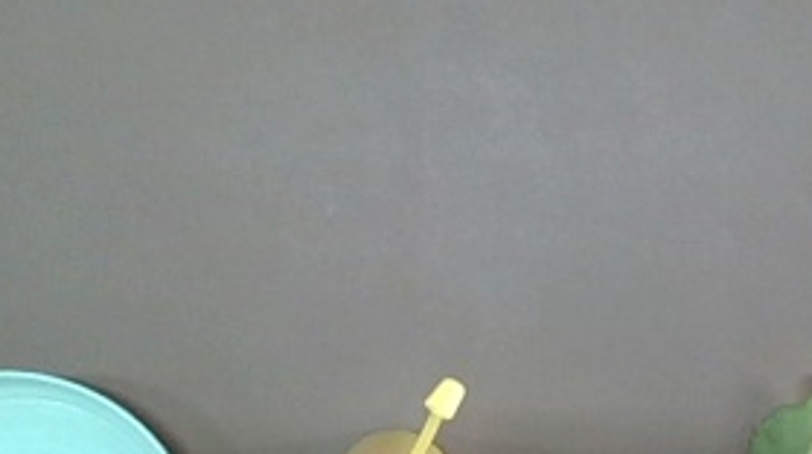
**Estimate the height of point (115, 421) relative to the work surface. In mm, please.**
Its height is 17 mm.

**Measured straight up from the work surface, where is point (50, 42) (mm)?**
It's 0 mm up.

